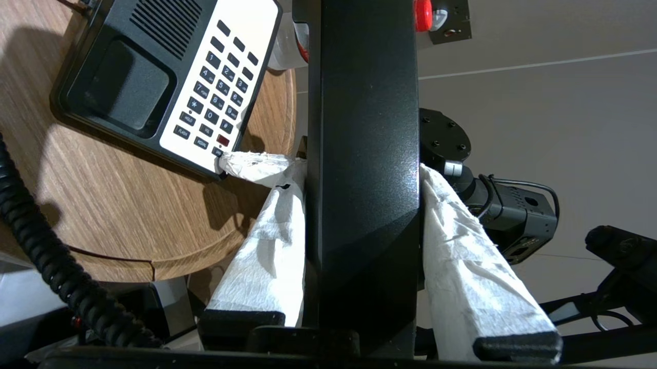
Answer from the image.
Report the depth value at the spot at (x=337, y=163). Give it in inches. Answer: 3.8 inches
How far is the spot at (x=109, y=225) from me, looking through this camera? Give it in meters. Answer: 0.266 meters
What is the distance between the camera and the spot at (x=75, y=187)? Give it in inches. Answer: 9.5 inches
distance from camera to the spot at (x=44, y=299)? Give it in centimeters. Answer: 50.6 centimeters
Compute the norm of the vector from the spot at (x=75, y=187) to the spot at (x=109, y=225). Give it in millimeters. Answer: 40 millimeters
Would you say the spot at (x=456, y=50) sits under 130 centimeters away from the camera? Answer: yes
